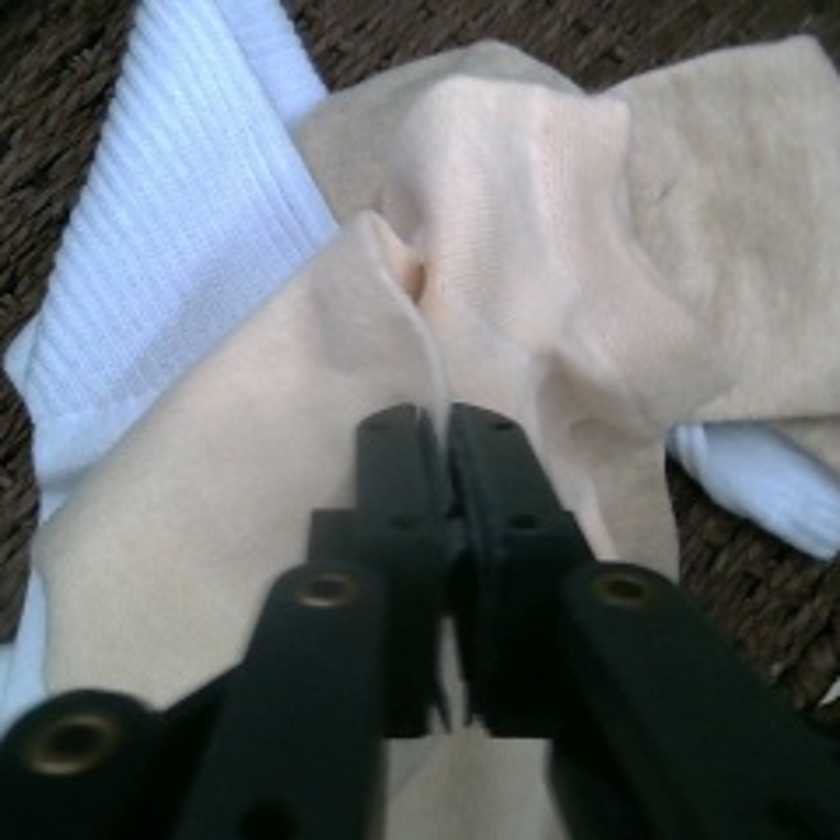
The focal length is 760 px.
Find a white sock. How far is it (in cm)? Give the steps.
Pixel: (754, 470)
Edge pixels: (743, 514), (783, 441)
Span in the image = √((783 − 743)² + (514 − 441)²) = 83 px
Actual span ≈ 1.9 cm
Depth = focal length × actual span ÷ span in the image = 760 × 1.9 ÷ 83 = 17.4 cm
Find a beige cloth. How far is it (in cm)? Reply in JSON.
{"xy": [488, 295], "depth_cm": 12.2}
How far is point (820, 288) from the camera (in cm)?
16.1
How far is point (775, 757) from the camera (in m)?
0.051
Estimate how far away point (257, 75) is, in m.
0.148
